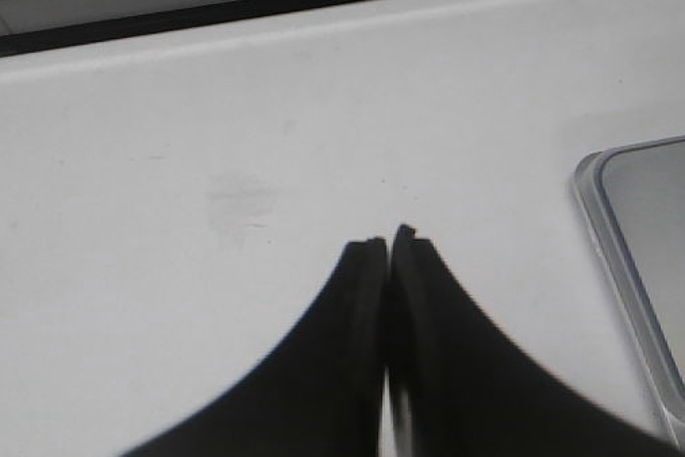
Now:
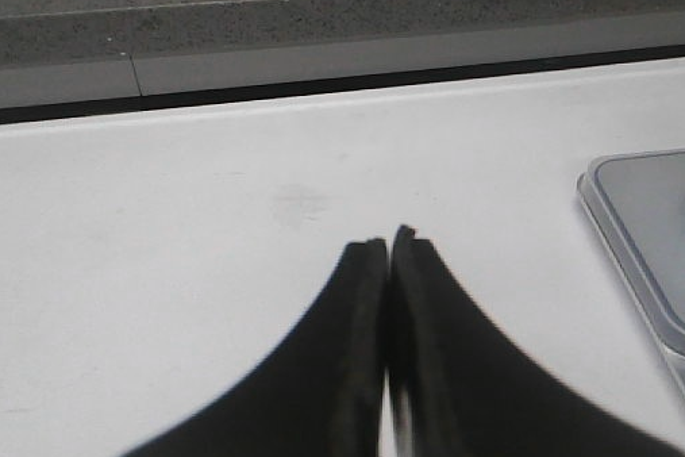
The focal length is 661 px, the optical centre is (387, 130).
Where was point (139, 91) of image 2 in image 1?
[8, 29]
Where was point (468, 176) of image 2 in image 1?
[441, 151]
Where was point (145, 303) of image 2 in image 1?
[61, 369]
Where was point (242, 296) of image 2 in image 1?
[179, 351]
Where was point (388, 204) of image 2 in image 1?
[351, 201]
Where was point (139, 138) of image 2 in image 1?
[20, 106]
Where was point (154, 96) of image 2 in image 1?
[30, 36]
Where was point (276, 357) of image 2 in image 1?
on the gripper
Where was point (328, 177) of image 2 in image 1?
[271, 161]
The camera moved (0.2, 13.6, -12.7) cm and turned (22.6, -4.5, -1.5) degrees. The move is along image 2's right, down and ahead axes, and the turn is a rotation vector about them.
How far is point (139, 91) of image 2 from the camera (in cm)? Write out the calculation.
In image 1: (8, 29)
Lens distortion: small
Corrected for the turn = (8, 29) rotated by (-22.6, 4.5, 1.5) degrees = (69, 283)
Parallax in y = 283 - 91 = 192 px
Pixels from centre = 283 - 130 = 153 px
Depth = (focal length × move down - pixels from centre × move ahead) / parallax = (661 × 13.6 - 153 × (-12.7)) / 192 = (8989.6 - (-1943.1)) / 192 = 10932.7 / 192 = 56.9 cm
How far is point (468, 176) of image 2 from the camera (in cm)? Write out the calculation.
In image 1: (441, 151)
Lens distortion: small
Corrected for the turn = (441, 151) rotated by (-22.6, 4.5, 1.5) degrees = (498, 434)
Parallax in y = 434 - 176 = 258 px
Pixels from centre = 434 - 130 = 304 px
Depth = (focal length × move down - pixels from centre × move ahead) / parallax = (661 × 13.6 - 304 × (-12.7)) / 258 = (8989.6 - (-3860.8)) / 258 = 12850.4 / 258 = 49.8 cm
